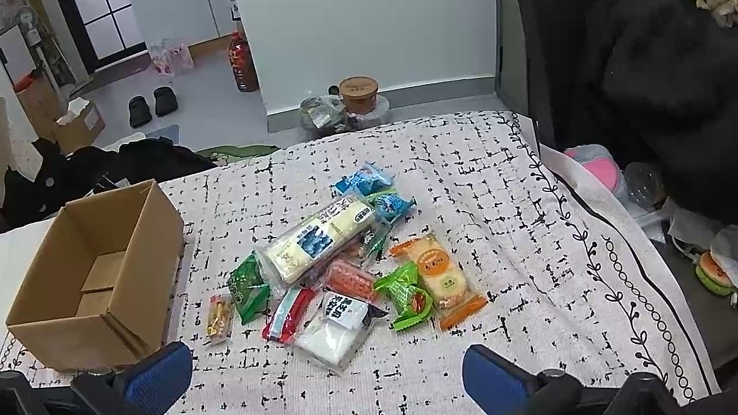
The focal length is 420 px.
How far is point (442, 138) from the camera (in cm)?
55.5
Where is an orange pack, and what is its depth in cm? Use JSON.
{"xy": [442, 280], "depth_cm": 37.9}
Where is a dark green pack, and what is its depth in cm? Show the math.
Location: (248, 288)
Edges: (239, 265), (259, 313)
Span in the image = sqrt((259 - 239)^2 + (313 - 265)^2) = 52 px
Physical span ≈ 5.3 cm
Distance from the camera = focal length * physical span / span in the image = 420 * 5.3 / 52 = 42.8 cm
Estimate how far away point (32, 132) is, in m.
1.593
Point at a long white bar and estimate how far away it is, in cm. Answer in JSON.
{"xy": [321, 240], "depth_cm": 42.1}
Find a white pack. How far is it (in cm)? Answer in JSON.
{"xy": [335, 328], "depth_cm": 37.0}
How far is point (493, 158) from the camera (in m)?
0.501
